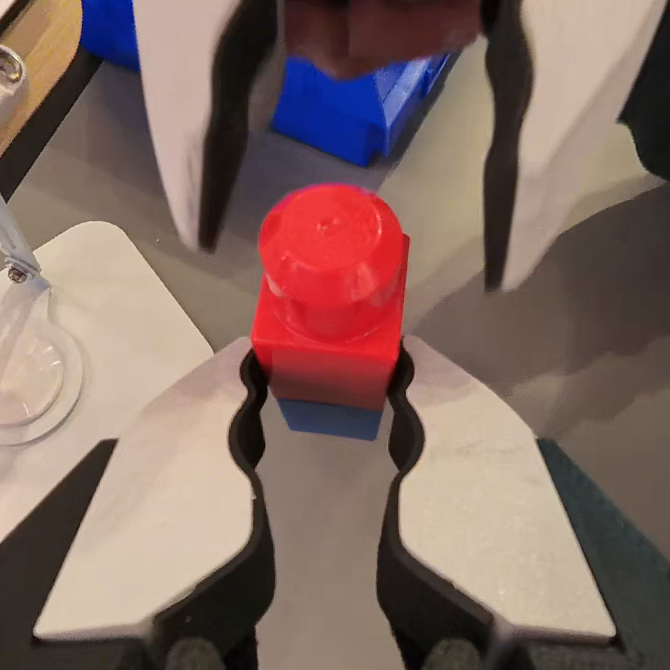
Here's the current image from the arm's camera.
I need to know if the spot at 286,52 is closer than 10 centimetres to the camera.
nope
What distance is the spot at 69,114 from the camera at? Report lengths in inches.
16.4 inches
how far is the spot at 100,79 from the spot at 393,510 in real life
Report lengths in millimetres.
471 millimetres
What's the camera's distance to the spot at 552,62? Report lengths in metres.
0.085 metres
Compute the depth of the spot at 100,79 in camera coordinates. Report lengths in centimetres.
43.1 centimetres
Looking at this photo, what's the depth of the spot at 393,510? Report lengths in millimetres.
75 millimetres
